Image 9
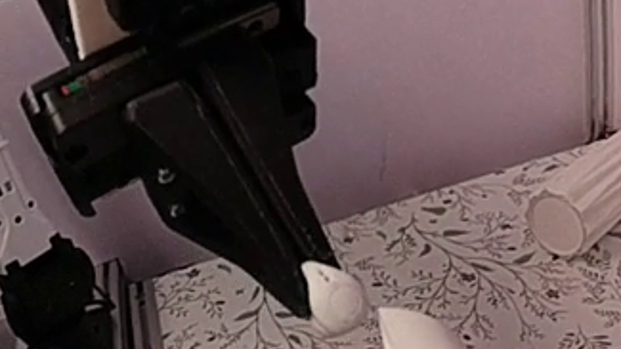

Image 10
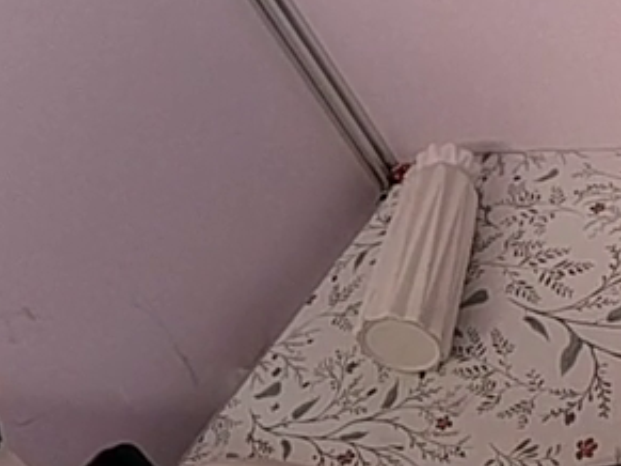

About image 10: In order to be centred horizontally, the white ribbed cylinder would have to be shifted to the left.
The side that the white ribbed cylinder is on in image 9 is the right.
